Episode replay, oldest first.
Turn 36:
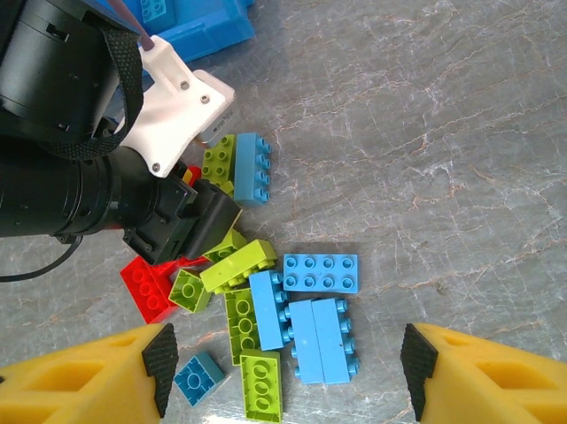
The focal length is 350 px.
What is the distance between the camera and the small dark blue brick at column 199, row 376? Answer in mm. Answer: 306 millimeters
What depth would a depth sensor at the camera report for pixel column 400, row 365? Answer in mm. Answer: 279 millimeters
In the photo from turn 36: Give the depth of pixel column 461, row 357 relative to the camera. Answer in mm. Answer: 70 millimeters
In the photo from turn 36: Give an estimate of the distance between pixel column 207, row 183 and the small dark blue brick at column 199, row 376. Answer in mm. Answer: 175 millimeters
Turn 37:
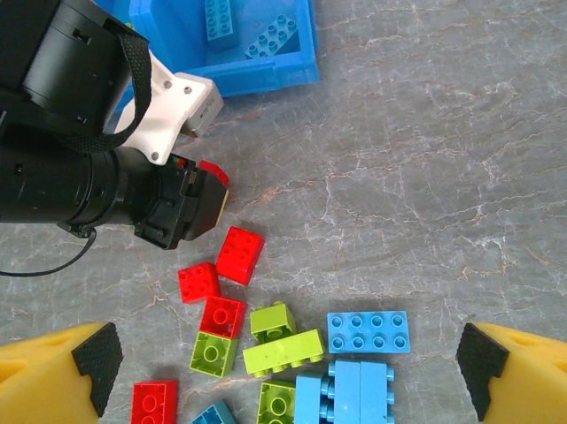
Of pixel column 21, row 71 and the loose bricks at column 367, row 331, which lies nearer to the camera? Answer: Pixel column 21, row 71
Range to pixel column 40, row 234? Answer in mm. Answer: 400 millimeters
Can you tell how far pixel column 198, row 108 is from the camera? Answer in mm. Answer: 258 millimeters
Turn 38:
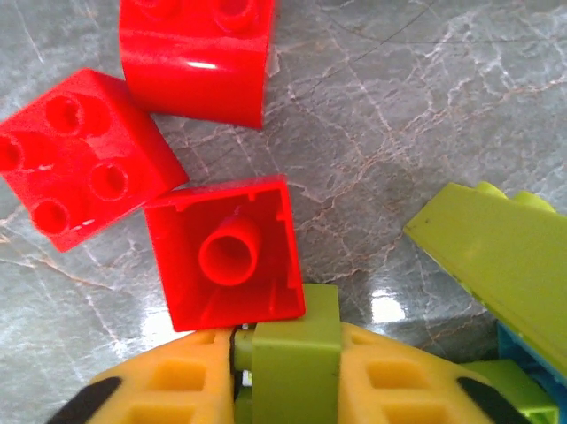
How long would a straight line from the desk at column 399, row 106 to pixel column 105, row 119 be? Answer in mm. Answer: 73 millimeters
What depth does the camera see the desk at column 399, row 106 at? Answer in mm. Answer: 93 millimeters
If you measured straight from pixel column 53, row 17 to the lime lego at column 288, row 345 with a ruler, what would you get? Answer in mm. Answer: 101 millimeters
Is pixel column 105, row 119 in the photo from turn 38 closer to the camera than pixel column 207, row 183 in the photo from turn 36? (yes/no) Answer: Yes
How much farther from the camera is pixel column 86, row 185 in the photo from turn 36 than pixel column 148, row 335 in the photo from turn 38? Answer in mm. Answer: 76 millimeters
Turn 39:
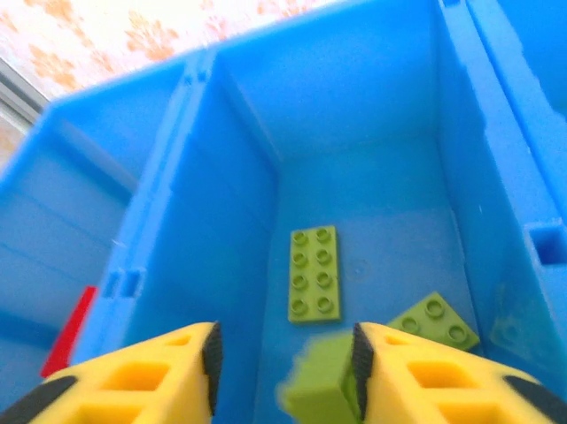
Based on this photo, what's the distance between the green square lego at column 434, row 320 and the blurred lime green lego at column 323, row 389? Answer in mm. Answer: 103 millimeters
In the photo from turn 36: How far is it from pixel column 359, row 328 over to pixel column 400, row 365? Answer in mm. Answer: 41 millimeters
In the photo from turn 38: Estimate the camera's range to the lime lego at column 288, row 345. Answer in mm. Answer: 72 millimeters
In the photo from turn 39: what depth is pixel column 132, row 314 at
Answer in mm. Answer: 129 millimeters
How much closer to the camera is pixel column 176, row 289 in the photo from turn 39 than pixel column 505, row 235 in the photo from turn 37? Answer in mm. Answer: 141 millimeters
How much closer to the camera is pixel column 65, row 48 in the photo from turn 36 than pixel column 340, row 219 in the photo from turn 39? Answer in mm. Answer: 112 millimeters
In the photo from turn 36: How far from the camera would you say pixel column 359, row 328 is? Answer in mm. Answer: 293 millimeters
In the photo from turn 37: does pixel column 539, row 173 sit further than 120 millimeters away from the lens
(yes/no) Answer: Yes
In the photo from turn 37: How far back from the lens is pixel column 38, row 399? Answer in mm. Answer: 65 millimeters
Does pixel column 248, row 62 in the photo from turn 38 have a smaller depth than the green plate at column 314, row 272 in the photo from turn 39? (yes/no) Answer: Yes
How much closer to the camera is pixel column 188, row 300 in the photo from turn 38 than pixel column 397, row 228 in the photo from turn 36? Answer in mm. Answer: 214 millimeters
